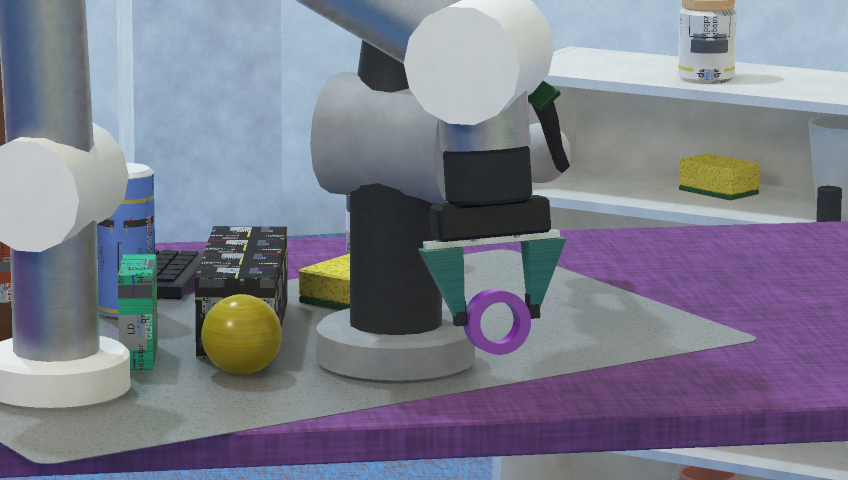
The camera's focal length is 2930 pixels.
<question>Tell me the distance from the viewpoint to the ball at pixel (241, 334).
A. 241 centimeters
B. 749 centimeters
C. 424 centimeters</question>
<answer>A</answer>
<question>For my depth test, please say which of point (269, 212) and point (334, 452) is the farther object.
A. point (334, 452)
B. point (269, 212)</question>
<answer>B</answer>
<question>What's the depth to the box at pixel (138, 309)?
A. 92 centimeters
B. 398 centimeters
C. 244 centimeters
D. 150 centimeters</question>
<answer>C</answer>
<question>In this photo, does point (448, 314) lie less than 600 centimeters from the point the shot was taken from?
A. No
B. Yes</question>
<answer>B</answer>
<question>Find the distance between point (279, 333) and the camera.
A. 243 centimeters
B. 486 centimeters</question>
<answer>A</answer>
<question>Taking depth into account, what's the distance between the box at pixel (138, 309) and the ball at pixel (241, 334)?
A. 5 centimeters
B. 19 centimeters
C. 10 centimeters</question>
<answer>C</answer>
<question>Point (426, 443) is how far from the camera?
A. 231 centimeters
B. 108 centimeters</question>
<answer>A</answer>
